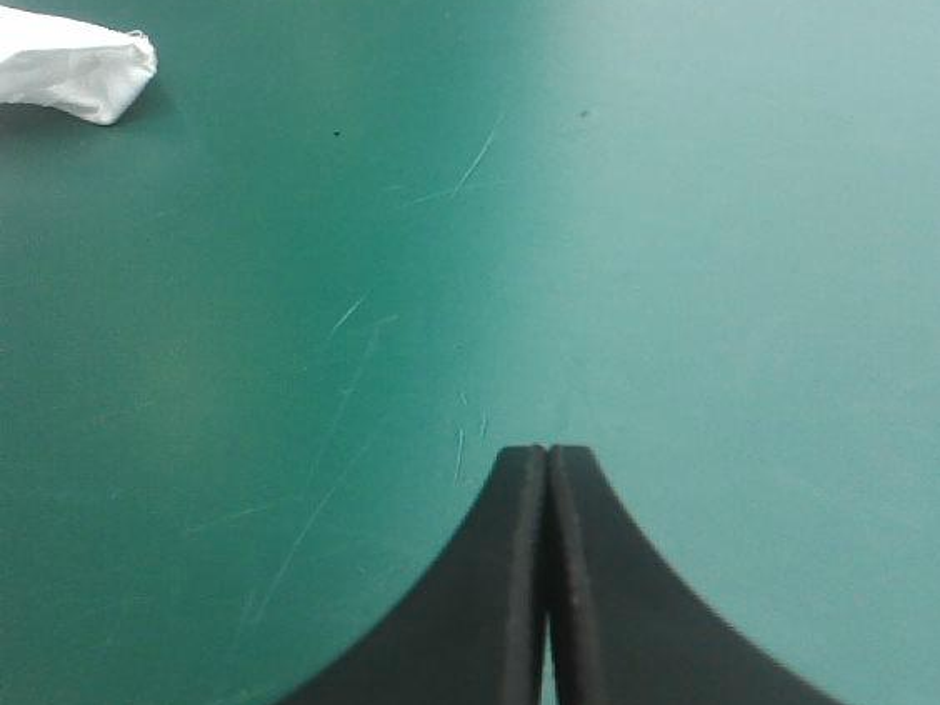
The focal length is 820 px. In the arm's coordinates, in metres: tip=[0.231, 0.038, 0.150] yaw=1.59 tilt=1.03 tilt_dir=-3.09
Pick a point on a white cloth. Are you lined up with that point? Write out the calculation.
White cloth: at (84, 69)
Spot straight below the gripper: (551, 654)
Error right in the image: about -0.167 m
Error up in the image: about 0.195 m
Image right, in the arm's axes = (cos(yaw), sin(yaw)) = (cos(1.59), sin(1.59)) = (-0.019, 1.000)
Image up, in the arm's axes = (-sin(yaw), cos(yaw)) = (-1.000, -0.019)
Move = error right * image right + error up * image up = -0.167 * (-0.019, 1.000) + 0.195 * (-1.000, -0.019) = (-0.192, -0.171) m
Goal = tip + move = (0.231, 0.038) + (-0.192, -0.171) = (0.039, -0.133) m
Length of the move = sqrt((-0.192)^2 + (-0.171)^2) = 0.257 m
Lined up (within 0.02 m)? 0.257 >= 0.02, so no
